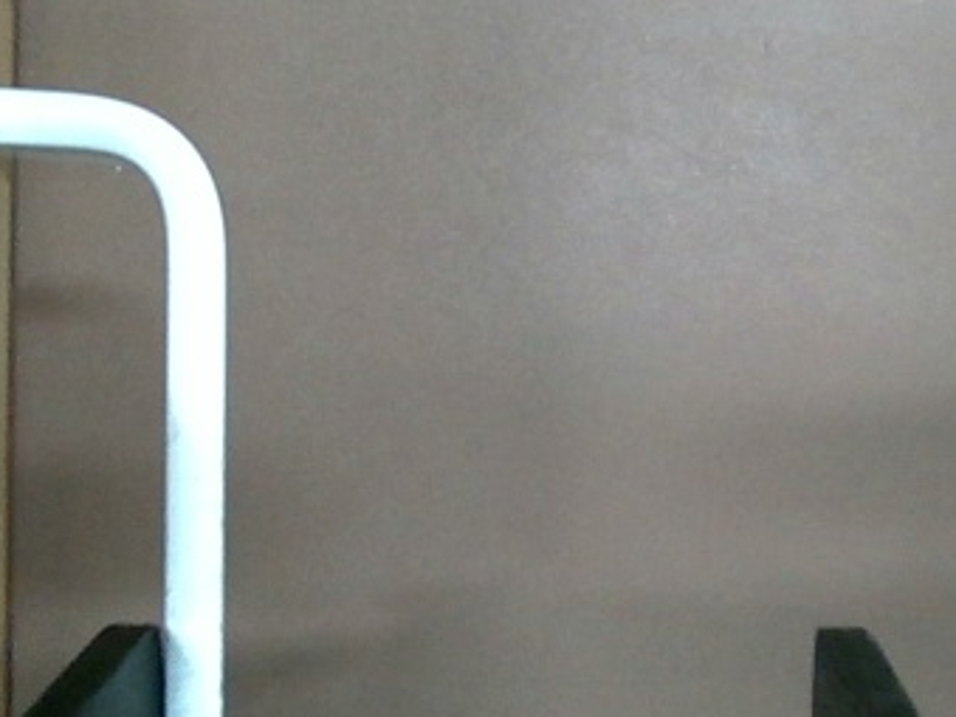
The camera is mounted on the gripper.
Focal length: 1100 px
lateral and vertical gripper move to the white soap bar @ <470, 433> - not in this picture
